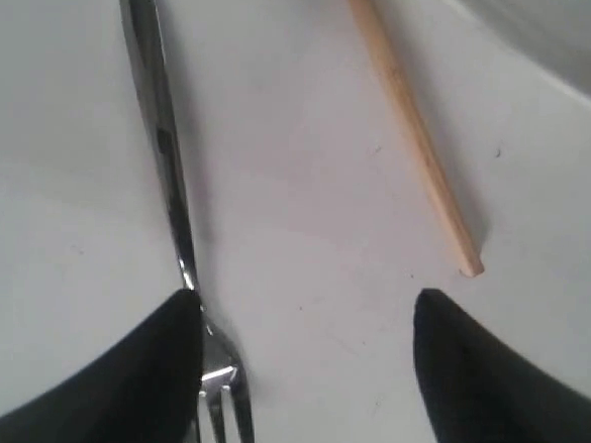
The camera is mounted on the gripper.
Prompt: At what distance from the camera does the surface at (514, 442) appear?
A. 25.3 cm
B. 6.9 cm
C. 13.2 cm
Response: B

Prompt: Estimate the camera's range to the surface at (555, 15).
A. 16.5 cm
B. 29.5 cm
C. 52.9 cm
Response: A

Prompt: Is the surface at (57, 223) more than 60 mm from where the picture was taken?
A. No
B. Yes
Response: B

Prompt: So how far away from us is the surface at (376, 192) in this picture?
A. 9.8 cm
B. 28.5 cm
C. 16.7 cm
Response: C

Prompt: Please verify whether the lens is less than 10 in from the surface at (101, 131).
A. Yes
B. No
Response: A

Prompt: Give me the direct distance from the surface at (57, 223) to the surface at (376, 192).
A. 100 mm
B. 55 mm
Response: A

